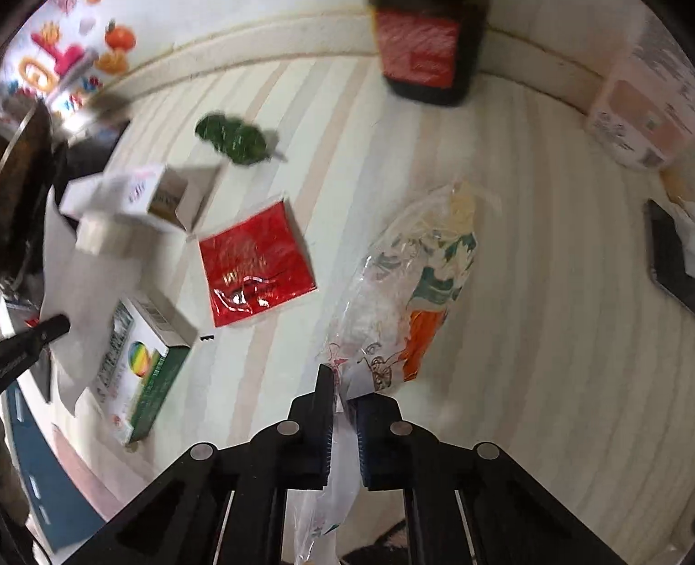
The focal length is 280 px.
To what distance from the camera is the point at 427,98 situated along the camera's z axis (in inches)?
7.25

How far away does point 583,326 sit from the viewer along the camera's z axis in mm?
137

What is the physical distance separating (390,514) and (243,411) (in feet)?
0.381

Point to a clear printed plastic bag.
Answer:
(419, 283)

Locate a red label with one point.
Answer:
(423,41)

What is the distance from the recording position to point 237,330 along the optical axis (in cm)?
16.9

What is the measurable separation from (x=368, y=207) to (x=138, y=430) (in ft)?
0.794

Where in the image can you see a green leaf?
[232,139]

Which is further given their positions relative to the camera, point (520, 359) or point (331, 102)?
point (331, 102)

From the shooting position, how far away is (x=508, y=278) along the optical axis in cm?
15.3

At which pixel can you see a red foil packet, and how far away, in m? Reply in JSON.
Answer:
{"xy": [255, 260], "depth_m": 0.175}

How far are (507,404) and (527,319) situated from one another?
0.052 meters

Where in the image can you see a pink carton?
(647, 109)

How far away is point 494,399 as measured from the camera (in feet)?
0.460

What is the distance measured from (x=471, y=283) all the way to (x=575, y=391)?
105mm

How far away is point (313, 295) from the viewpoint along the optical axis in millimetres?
166

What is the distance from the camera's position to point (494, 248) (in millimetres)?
158

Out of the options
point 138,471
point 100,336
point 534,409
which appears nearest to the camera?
point 534,409

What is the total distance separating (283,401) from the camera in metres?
0.155

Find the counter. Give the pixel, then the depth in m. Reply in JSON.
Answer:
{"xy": [551, 265], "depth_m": 0.149}

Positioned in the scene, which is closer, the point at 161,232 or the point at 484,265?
the point at 484,265

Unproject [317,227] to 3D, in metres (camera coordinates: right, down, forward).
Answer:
(-0.019, -0.035, 0.177)

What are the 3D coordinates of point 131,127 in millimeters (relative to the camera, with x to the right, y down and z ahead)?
(-301, -226, 267)
